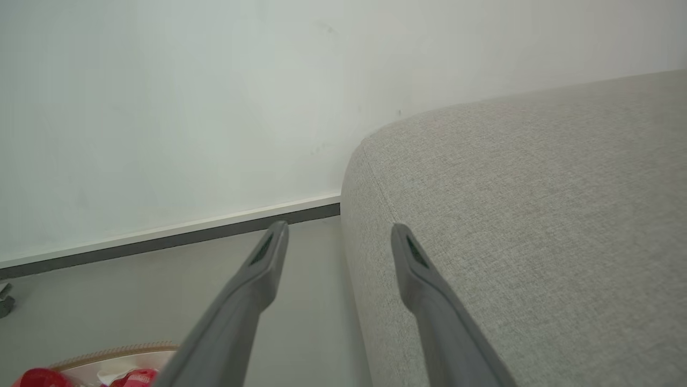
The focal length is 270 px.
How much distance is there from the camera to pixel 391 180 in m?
0.252

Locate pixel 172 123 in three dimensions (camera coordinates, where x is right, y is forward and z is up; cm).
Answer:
(-34.2, 51.8, 18.6)

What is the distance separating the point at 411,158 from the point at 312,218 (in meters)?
0.484

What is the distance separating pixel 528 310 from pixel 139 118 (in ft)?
2.181

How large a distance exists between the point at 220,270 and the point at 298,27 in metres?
0.542

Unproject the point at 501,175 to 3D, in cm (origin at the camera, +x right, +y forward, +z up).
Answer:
(12.2, 19.7, 3.1)

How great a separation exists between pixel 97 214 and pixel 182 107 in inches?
14.70

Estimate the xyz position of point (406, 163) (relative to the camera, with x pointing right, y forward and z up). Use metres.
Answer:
(0.063, 0.257, 0.051)

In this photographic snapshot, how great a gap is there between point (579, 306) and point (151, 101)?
65.9 centimetres

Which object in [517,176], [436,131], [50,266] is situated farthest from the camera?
[50,266]

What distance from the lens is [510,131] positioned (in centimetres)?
23.6

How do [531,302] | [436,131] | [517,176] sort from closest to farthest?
[531,302], [517,176], [436,131]

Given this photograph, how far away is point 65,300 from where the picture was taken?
608mm

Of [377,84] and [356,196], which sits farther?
[377,84]

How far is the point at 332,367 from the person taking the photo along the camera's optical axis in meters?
0.436

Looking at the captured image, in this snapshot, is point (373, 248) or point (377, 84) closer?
point (373, 248)

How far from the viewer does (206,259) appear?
0.663 m

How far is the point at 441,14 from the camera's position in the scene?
0.464 meters

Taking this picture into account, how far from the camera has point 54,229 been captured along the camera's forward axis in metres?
0.627

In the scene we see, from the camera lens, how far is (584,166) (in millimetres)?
178

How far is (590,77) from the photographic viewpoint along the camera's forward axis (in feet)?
1.873

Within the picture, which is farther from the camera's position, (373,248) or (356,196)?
(356,196)

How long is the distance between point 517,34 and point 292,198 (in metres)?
0.600
